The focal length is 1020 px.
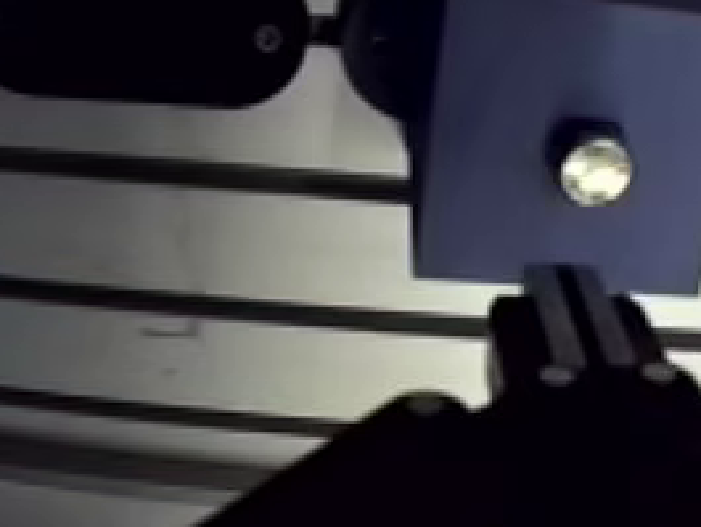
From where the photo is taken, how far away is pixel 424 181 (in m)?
0.23

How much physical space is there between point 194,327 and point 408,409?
0.732 feet

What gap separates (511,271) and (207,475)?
18.1 centimetres

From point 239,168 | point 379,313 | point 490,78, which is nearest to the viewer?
point 490,78

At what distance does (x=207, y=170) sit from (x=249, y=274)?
1.47 inches

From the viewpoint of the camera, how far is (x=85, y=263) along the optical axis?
1.093 feet

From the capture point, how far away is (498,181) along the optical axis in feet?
0.76

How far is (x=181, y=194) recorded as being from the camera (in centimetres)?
31.8

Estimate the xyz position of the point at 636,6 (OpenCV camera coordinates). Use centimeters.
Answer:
(6.2, -5.6, 21.0)

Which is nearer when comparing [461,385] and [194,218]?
[194,218]

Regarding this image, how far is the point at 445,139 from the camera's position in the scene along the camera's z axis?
0.744ft

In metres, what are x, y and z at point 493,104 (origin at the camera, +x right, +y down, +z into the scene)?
(0.032, -0.035, 0.222)

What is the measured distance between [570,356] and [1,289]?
0.828 feet

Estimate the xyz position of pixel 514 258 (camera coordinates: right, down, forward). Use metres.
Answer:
(0.039, -0.001, 0.243)

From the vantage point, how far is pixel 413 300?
0.34m

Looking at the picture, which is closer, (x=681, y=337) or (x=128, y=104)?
(x=128, y=104)

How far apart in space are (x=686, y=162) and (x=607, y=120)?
0.075ft

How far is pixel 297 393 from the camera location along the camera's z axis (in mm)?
359

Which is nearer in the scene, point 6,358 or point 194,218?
point 194,218

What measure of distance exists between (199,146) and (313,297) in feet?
0.21

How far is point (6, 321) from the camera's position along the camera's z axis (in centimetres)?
34.8

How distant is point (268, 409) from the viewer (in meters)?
0.36

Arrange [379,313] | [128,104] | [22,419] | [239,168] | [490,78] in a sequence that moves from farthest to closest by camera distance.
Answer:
[22,419] → [379,313] → [239,168] → [128,104] → [490,78]
